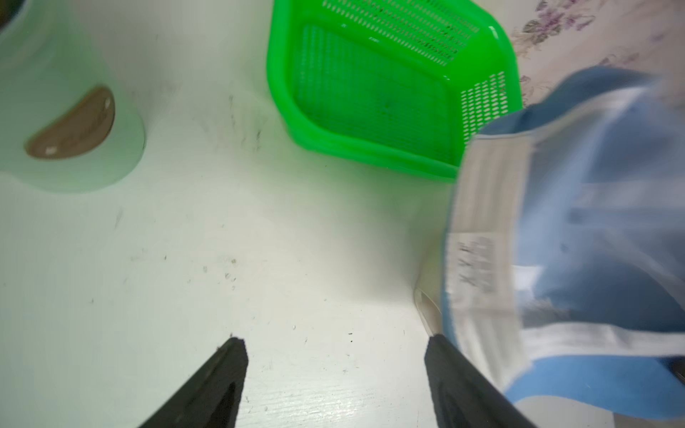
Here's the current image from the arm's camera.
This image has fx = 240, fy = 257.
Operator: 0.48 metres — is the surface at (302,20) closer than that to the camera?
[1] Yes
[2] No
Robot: 1
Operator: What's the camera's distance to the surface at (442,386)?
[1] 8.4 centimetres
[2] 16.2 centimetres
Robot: 1
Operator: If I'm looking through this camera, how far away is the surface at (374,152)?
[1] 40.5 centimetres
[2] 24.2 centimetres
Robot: 2
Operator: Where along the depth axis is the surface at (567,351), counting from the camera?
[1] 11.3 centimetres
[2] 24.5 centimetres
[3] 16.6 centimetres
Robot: 3
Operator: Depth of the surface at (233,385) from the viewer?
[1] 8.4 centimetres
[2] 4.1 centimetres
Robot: 1
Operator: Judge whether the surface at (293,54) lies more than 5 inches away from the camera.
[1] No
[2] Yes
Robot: 2
